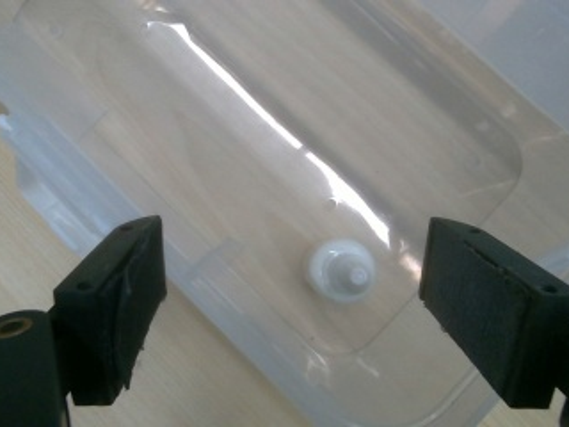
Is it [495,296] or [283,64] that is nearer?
[495,296]

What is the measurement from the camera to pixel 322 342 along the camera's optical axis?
0.232 metres

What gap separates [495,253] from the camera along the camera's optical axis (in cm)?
8.3

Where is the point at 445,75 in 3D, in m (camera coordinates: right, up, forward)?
(0.102, 0.088, 0.252)

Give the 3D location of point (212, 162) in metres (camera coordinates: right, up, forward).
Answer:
(-0.045, 0.032, 0.239)

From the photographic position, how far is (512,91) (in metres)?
0.254

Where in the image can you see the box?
(59, 201)

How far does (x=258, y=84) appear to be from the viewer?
0.245 metres

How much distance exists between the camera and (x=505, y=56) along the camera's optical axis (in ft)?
0.838

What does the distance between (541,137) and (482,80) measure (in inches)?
1.99

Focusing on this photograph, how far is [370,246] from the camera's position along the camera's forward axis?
239mm

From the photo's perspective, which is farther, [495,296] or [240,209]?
[240,209]

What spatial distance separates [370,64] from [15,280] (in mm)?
260

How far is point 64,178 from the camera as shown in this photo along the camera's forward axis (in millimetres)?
135

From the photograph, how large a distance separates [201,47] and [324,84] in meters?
0.083

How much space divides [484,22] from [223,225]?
0.696ft

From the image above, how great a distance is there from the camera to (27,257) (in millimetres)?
227
